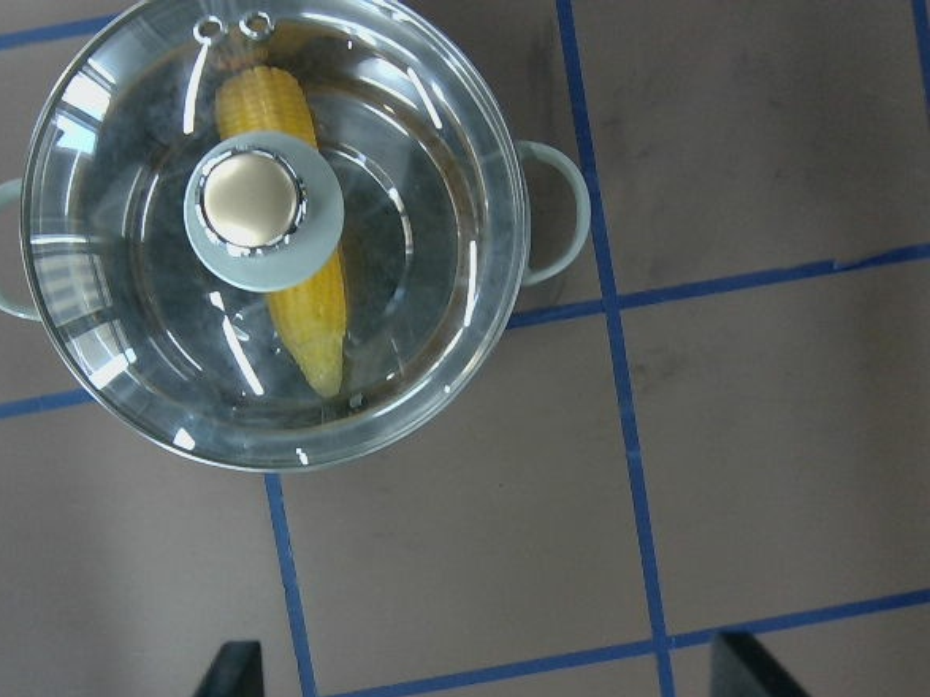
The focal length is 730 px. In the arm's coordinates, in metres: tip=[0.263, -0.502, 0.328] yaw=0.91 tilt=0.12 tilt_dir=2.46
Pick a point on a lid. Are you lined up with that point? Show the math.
Lid: at (298, 99)
Where the gripper would land: (446, 481)
Gap right in the picture ≈ -0.076 m
Gap up in the picture ≈ 0.215 m
Picture right, in the arm's axes = (cos(yaw), sin(yaw)) = (cos(0.91), sin(0.91)) = (0.614, 0.790)
Picture up, in the arm's axes = (-sin(yaw), cos(yaw)) = (-0.790, 0.614)
Move = gap right · picture right + gap up · picture up = -0.076 · (0.614, 0.790) + 0.215 · (-0.790, 0.614) = (-0.217, 0.072) m
New position = tip + move = (0.263, -0.502) + (-0.217, 0.072) = (0.046, -0.430) m
Length of the move = √((-0.217)² + 0.072²) = 0.229 m
Lined up (within 0.02 m)? 0.229 ≥ 0.02, so no
